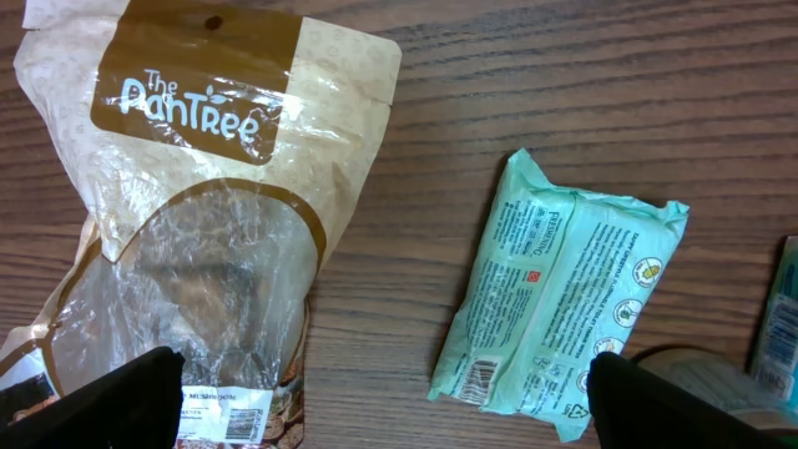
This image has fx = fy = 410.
- Rotate the picture so its right edge becomes the top. Is the barcode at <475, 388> now above or below the teal packet at <774, 369>?
- Below
- From the camera's view, does putting your hand on the left side of the barcode and pushing move the barcode toward the teal packet at <774, 369>?
- Yes
